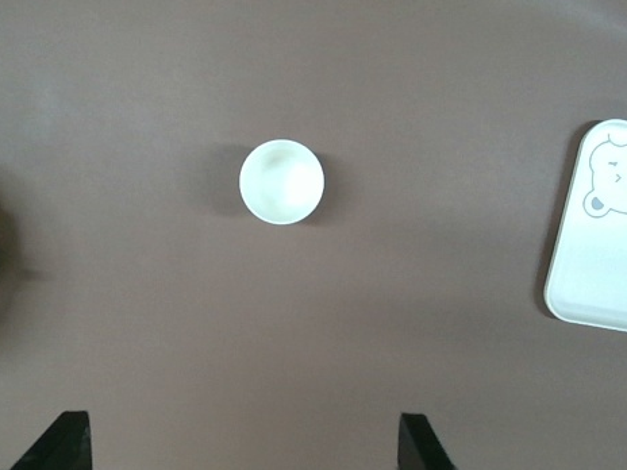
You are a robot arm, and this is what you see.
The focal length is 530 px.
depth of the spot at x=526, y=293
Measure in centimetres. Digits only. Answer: 59.5
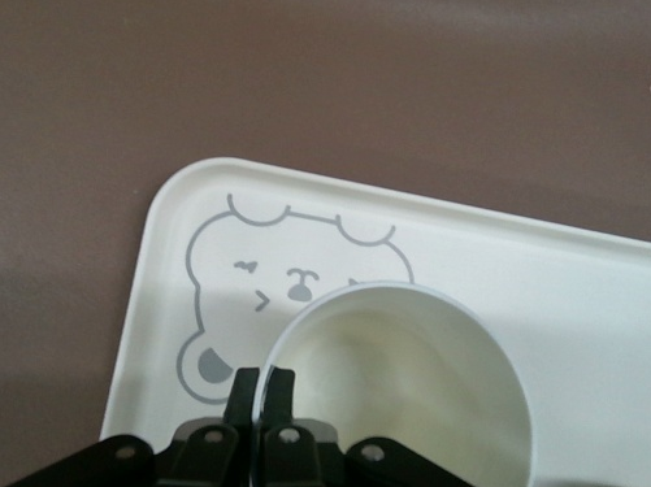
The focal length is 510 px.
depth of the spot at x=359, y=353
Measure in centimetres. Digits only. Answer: 20.9
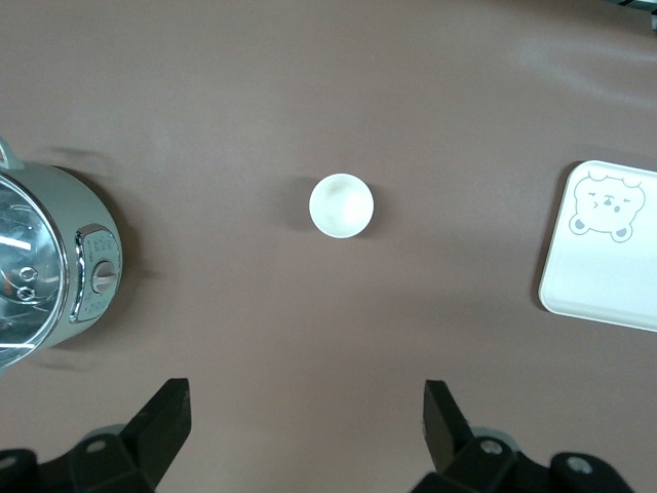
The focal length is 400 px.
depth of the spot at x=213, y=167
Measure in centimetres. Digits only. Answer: 55.6
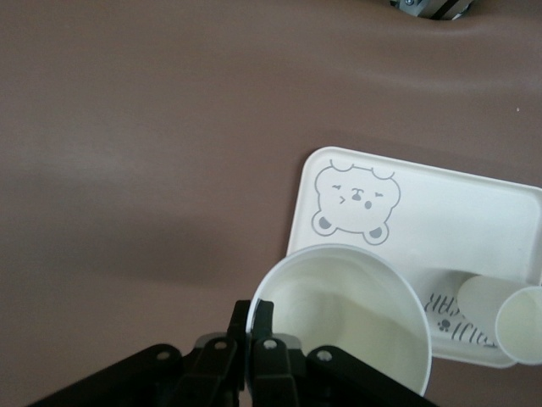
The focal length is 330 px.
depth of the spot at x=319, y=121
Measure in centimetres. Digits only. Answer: 38.5
